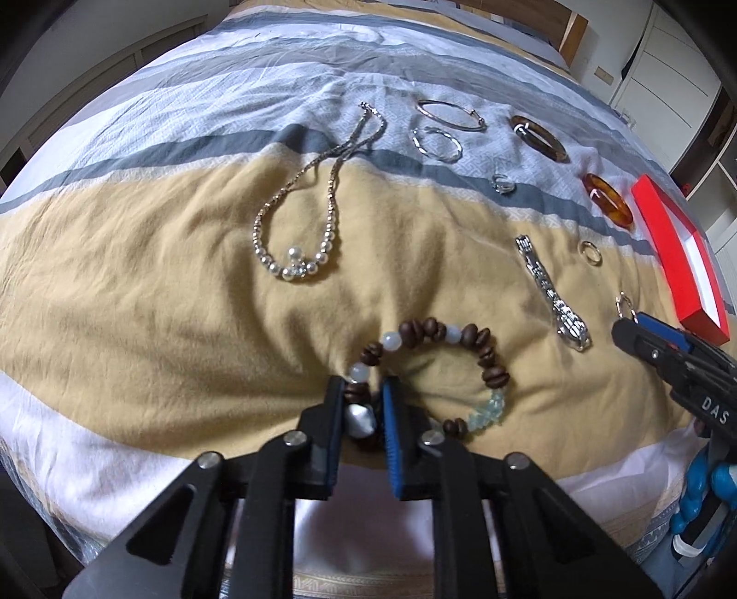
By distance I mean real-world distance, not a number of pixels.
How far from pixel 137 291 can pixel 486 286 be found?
0.170 meters

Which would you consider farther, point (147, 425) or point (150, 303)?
point (150, 303)

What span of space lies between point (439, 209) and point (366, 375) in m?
0.096

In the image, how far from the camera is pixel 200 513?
44mm

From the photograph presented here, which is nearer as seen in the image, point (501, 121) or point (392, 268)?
point (392, 268)

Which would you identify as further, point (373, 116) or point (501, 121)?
point (501, 121)

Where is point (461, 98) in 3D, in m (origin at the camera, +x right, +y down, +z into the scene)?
(0.109, -0.238, 0.238)

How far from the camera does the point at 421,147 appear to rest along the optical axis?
0.178m

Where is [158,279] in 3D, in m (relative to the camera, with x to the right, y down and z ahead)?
(-0.100, -0.015, 0.110)

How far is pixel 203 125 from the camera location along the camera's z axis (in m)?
0.166

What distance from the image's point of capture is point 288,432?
77mm

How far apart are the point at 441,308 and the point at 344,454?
7.1 cm

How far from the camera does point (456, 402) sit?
10.4 cm

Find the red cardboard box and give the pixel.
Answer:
[667,257]

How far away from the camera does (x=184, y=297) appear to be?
0.347 ft

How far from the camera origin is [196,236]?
0.398 ft

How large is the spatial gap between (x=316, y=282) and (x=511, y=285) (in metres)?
0.093

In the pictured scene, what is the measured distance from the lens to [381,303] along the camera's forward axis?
11.4cm
